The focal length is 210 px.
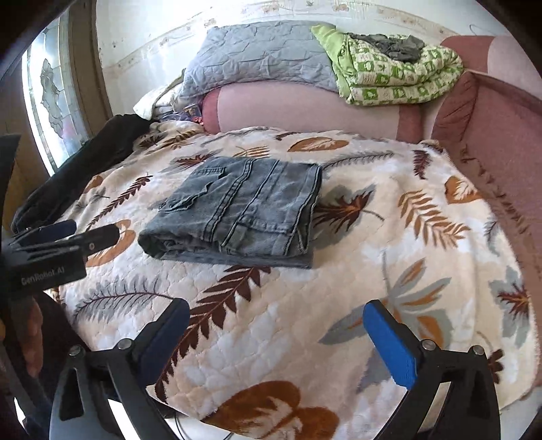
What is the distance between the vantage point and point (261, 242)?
0.218 metres

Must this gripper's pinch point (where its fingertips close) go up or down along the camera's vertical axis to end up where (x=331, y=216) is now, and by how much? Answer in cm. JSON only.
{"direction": "up", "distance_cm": 6.6}

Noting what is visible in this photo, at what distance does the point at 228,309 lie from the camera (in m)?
0.200

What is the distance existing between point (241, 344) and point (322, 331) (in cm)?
7.6

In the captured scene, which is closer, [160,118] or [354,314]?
[354,314]

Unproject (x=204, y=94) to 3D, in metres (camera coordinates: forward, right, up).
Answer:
(0.632, -0.272, 0.555)

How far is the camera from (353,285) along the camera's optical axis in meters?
0.204

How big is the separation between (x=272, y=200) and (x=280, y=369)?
0.629ft

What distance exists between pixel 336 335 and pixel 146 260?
0.255 metres

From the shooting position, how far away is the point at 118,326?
0.600 ft

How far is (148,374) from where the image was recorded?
0.188 ft

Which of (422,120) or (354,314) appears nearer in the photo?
(354,314)

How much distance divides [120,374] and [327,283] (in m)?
0.199

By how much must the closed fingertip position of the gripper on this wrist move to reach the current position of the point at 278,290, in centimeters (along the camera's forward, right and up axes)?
(8.3, 0.3, -1.8)

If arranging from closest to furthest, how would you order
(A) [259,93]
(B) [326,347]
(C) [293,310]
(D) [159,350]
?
(D) [159,350]
(B) [326,347]
(C) [293,310]
(A) [259,93]

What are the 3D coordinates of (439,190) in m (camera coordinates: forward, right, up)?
(0.317, 0.337, 0.097)

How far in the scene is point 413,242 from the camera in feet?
0.772

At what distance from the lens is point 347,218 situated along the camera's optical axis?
28.0cm

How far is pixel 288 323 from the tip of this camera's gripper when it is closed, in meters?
0.073

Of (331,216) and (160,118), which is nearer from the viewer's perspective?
(331,216)

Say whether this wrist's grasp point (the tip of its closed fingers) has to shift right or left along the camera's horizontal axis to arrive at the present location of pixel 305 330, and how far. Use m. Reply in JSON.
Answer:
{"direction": "right", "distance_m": 0.028}

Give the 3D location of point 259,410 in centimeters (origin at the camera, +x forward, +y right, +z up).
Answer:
(13.2, -1.3, -14.8)

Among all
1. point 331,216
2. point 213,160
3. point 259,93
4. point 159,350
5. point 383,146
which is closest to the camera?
point 159,350

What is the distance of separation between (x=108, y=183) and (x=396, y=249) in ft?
2.090

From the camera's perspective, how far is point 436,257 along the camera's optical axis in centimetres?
21.2

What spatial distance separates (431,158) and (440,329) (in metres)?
0.488

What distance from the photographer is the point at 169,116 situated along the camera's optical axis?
0.676 m
